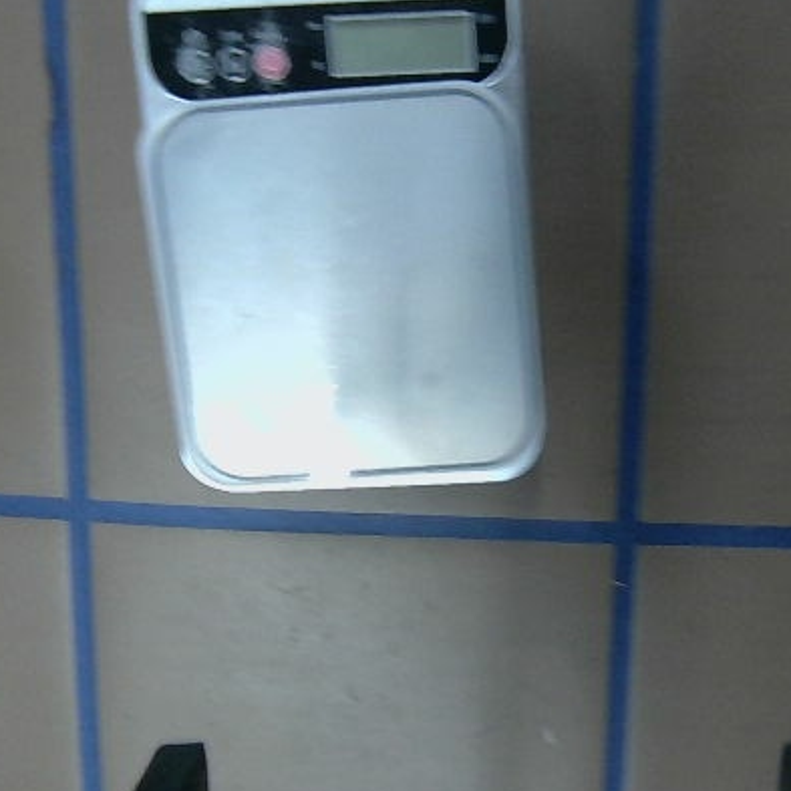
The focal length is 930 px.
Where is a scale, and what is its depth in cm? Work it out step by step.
Position in the image: (335, 178)
Opposite edges: (150, 241), (527, 219)
Size in the image = sqrt((527 - 150)^2 + (241 - 219)^2) = 378 px
Actual size ≈ 14.4 cm
Distance from the camera = focal length * actual size / size in the image = 930 * 14.4 / 378 = 35.4 cm
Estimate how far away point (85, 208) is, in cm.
38.7
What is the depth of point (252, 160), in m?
0.349
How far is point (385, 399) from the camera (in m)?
0.365
